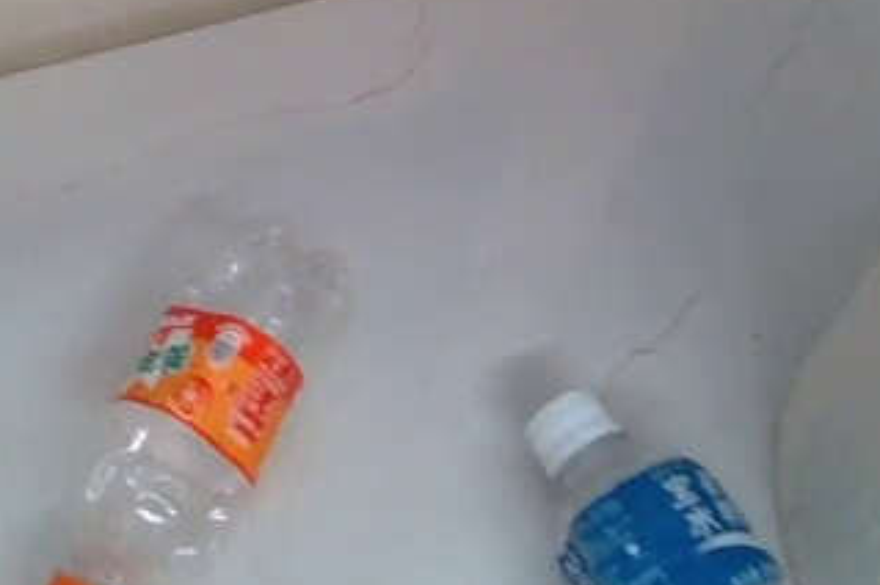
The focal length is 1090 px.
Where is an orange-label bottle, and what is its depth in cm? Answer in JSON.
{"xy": [200, 426], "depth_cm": 35.2}
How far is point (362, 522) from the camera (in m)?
0.39
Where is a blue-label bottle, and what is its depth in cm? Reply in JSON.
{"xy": [674, 580], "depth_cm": 33.2}
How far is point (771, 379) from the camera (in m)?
0.44
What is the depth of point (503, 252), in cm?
46.8
